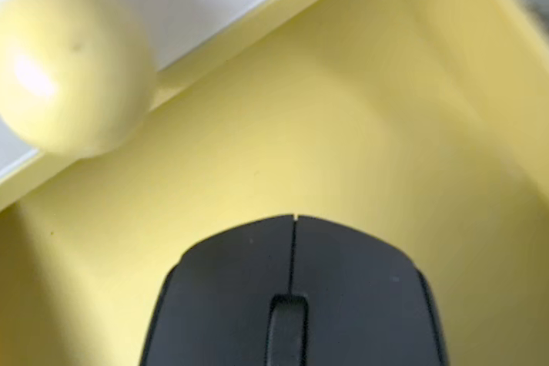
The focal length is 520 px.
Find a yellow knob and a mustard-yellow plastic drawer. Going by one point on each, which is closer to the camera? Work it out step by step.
Yellow knob: pixel (68, 51), depth ≈ 7.5 cm
Mustard-yellow plastic drawer: pixel (406, 119), depth ≈ 18.3 cm
Compare the depths: 7.5 < 18.3
Closer: yellow knob
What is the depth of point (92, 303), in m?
0.187
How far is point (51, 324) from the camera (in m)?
0.188
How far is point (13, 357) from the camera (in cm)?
18.6
